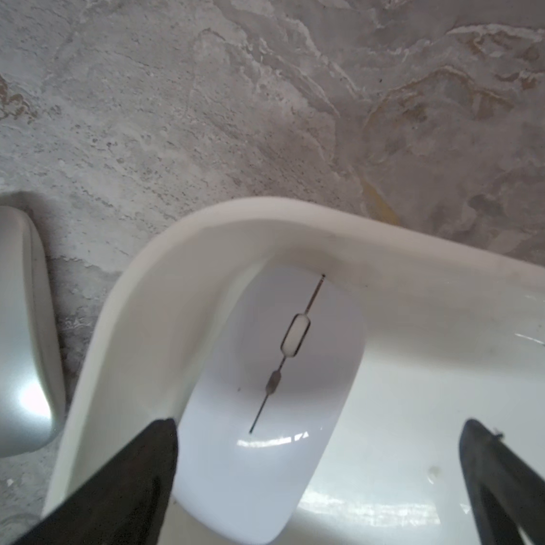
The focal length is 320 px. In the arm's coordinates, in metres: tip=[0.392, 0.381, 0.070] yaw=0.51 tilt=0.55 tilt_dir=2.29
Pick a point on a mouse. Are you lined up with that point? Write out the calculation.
Mouse: pixel (274, 392)
Going straight down, the gripper lands at: (328, 401)
Error right in the picture ≈ -0.021 m
Error up in the picture ≈ 0.004 m
Picture right, in the arm's axes = (cos(yaw), sin(yaw)) = (cos(0.51), sin(0.51)) = (0.873, 0.488)
Picture up, in the arm's axes = (-sin(yaw), cos(yaw)) = (-0.488, 0.873)
Move = error right × picture right + error up × picture up = -0.021 × (0.873, 0.488) + 0.004 × (-0.488, 0.873) = (-0.020, -0.007) m
New position = tip + move = (0.392, 0.381) + (-0.020, -0.007) = (0.372, 0.374) m
Distance to move = √((-0.020)² + (-0.007)²) = 0.021 m
Lined up (within 0.02 m)? 0.021 ≥ 0.02, so no
